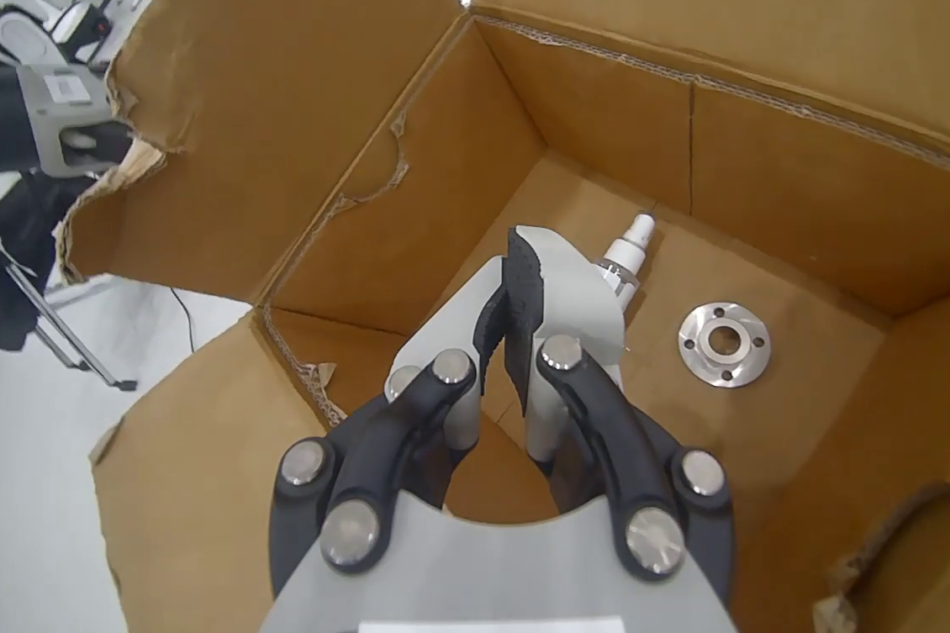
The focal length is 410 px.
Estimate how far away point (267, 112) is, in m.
0.191
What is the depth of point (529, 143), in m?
0.356
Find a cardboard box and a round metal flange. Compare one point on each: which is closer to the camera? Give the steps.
Cardboard box: pixel (809, 54), depth ≈ 14.0 cm
Round metal flange: pixel (723, 344), depth ≈ 27.1 cm
Comparison: 14.0 < 27.1
Closer: cardboard box
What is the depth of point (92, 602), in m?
1.267
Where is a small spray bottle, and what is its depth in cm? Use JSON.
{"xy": [625, 255], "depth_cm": 29.1}
